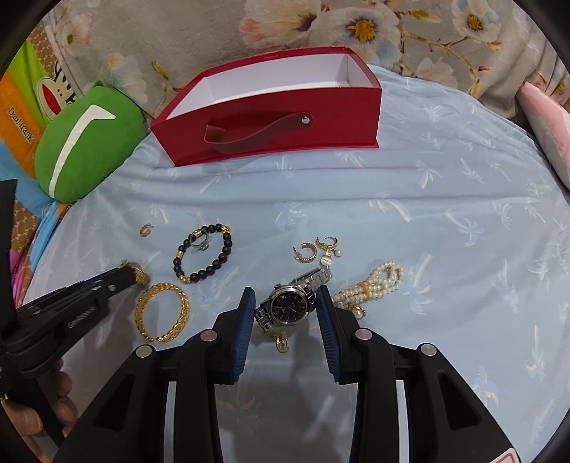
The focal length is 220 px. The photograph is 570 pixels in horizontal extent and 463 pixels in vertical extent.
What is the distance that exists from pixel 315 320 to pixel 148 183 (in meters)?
0.336

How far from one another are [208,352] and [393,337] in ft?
0.403

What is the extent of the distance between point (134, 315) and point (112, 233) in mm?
159

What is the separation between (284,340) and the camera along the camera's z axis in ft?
0.467

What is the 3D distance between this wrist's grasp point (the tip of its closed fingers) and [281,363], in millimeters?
48

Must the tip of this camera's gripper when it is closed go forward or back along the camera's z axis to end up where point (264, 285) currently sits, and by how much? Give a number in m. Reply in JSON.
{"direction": "forward", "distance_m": 0.043}

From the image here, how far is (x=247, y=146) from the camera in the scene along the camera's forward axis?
260 mm

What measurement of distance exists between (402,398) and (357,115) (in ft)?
0.943

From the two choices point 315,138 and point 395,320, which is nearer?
point 395,320

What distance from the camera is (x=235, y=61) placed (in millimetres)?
349

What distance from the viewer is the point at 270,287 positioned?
0.558 ft

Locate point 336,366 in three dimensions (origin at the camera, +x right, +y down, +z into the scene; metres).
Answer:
(0.017, 0.044, 0.066)

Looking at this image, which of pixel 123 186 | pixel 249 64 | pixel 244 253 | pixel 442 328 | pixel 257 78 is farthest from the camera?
pixel 257 78

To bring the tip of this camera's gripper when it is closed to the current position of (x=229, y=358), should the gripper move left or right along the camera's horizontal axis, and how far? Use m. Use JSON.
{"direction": "left", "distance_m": 0.021}

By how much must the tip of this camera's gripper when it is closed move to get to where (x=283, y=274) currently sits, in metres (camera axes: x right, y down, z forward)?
(-0.003, -0.009, 0.047)

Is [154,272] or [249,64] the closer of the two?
[154,272]

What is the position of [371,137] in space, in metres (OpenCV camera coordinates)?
(0.115, -0.137, 0.260)

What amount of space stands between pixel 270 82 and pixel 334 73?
0.141 metres

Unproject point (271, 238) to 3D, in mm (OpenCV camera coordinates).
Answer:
(-13, -1, 198)

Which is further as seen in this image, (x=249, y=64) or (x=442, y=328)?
(x=249, y=64)

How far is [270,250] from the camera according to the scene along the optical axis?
0.628ft

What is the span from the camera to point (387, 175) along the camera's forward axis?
0.229 m

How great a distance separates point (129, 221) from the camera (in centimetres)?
25.8

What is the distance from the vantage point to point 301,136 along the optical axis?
0.268 meters

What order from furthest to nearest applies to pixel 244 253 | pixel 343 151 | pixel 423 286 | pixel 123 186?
1. pixel 123 186
2. pixel 343 151
3. pixel 244 253
4. pixel 423 286

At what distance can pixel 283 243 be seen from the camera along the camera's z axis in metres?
0.193

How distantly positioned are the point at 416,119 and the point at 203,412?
1.499 ft
